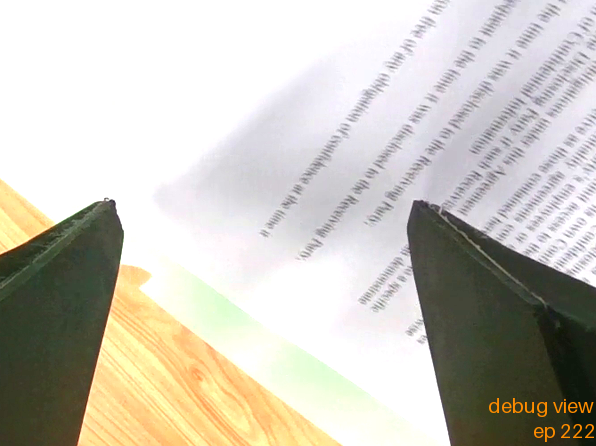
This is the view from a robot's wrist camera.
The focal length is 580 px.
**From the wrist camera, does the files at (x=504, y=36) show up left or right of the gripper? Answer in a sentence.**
To bring the tool in line with the files at (x=504, y=36), nudge it right.

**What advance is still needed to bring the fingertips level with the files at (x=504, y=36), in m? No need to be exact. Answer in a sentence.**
Only counting the approach direction, the files at (x=504, y=36) is forward of the fingertip plane by 0.04 m.

